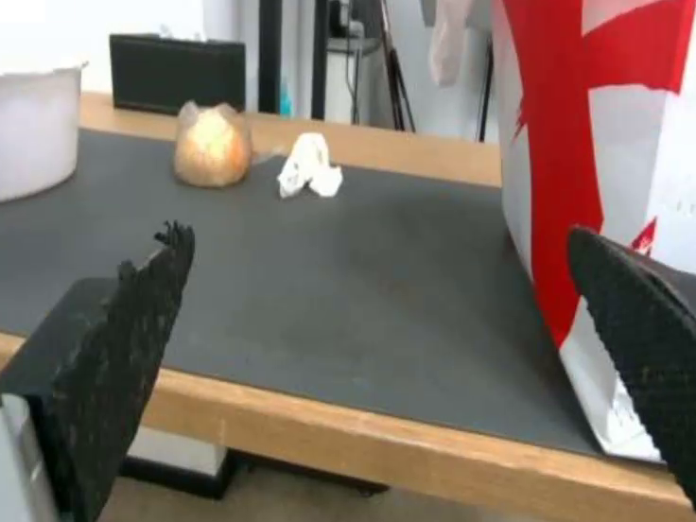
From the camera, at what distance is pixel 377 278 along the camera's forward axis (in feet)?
1.200

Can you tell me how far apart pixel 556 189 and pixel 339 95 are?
6.511ft

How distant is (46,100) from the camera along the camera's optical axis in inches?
16.64

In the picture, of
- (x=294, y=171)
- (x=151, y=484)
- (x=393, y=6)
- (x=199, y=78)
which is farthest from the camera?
(x=393, y=6)

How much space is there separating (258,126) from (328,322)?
1.741 ft

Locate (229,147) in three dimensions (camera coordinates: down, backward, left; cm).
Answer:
(-9.3, -49.6, 13.0)

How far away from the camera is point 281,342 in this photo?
0.289 meters

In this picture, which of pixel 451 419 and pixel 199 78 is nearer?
pixel 451 419

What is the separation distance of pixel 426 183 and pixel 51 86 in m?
0.407

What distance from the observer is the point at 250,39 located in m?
1.171

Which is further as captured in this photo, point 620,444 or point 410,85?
point 410,85

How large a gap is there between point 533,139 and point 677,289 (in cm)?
18.8

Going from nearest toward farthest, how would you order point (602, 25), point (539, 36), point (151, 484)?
point (602, 25) < point (539, 36) < point (151, 484)

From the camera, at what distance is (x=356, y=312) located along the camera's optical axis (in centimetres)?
32.3

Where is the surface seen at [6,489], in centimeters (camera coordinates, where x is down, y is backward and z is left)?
(2.3, -6.3, 4.7)

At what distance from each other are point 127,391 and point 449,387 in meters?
0.204

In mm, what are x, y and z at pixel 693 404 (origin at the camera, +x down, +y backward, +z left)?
(19, -82, -62)

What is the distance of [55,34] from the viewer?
0.943 metres

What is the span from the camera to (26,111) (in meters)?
0.405

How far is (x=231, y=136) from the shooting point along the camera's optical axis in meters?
0.501

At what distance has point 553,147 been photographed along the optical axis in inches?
9.72

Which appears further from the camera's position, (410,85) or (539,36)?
(410,85)

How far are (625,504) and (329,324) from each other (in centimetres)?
17.9
